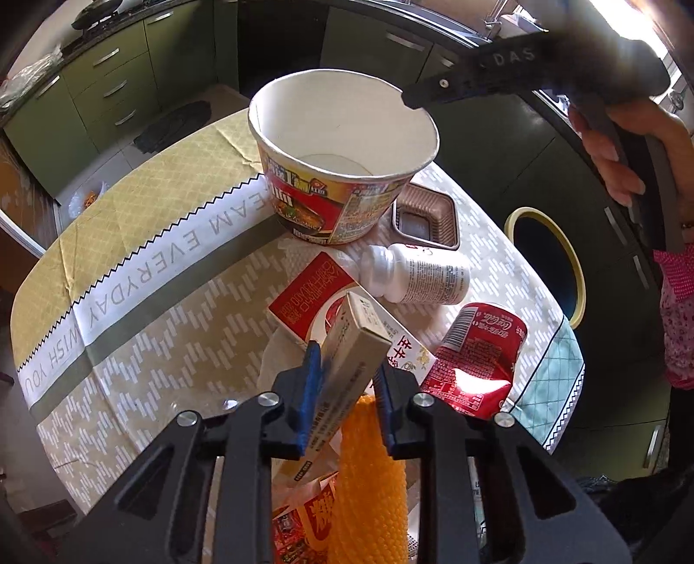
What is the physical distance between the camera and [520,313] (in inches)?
9.97

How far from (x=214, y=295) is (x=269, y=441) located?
0.164m

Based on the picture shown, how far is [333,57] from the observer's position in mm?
701

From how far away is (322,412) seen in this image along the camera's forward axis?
104 mm

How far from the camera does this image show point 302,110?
7.51 inches

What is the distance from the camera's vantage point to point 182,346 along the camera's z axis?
7.10 inches

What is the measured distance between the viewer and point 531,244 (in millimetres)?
441

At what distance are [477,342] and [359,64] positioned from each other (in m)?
0.927

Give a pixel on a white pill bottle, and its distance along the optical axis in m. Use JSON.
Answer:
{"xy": [423, 273], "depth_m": 0.190}

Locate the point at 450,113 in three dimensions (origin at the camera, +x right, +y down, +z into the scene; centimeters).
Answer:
(31.0, -50.2, 62.1)

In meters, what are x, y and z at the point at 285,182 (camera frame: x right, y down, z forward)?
(-0.037, -0.063, 0.155)

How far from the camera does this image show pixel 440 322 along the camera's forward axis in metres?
0.228

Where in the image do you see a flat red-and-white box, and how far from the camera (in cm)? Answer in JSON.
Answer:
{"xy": [312, 300], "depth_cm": 16.0}

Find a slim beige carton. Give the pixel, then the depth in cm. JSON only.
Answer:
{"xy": [347, 369], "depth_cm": 9.5}

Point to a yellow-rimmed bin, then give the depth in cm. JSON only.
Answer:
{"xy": [546, 265], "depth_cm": 44.0}

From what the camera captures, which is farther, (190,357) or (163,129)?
(163,129)

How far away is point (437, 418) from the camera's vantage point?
0.067 metres

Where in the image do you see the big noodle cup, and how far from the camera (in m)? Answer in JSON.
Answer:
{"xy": [342, 161], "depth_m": 0.269}

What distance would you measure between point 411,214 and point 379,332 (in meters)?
0.202

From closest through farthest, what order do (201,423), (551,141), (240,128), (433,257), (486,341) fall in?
1. (201,423)
2. (486,341)
3. (433,257)
4. (240,128)
5. (551,141)

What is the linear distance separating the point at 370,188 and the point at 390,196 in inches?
1.22

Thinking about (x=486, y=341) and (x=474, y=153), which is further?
(x=474, y=153)

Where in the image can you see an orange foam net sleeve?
[373,482]
